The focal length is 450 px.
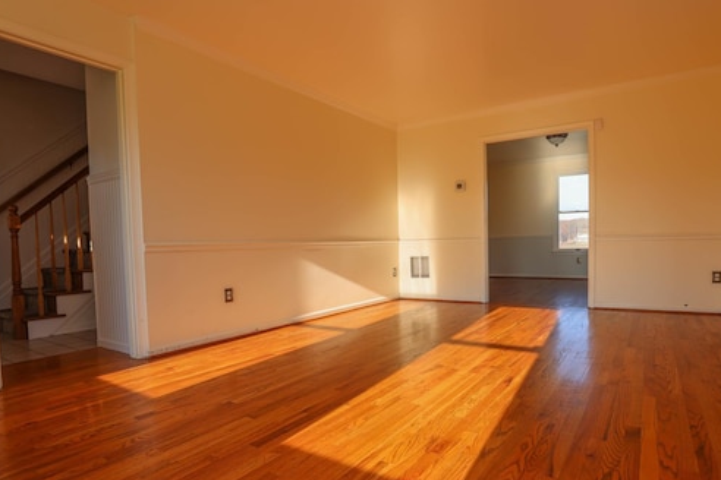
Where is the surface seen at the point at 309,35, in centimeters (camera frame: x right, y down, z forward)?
(-37, -155, 352)

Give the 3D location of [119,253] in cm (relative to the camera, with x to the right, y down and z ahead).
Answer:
(-175, 11, 335)

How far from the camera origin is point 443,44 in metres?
3.65

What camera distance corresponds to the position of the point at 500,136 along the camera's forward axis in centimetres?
527

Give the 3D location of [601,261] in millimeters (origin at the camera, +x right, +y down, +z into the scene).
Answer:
(2577, 229, 4631)

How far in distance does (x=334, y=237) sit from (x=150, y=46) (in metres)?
2.40

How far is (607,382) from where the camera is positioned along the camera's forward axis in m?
2.27

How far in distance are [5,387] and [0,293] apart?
2.56 m

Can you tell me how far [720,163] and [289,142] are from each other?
405 cm

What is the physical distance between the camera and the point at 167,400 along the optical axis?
2.27m

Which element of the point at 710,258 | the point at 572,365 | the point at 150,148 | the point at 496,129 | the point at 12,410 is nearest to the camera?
the point at 12,410

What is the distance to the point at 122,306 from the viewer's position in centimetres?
337

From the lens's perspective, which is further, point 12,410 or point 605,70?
point 605,70

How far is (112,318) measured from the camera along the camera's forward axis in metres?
3.49

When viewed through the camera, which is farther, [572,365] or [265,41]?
[265,41]

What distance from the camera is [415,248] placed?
593cm

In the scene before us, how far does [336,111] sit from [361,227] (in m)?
1.32

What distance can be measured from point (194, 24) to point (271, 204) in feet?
4.95

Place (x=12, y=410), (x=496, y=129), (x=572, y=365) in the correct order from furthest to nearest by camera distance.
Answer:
(x=496, y=129)
(x=572, y=365)
(x=12, y=410)

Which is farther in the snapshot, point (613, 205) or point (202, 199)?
point (613, 205)

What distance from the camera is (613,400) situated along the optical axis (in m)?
2.01

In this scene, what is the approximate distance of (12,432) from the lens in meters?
1.93

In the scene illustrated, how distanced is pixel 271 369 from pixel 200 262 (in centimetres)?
120
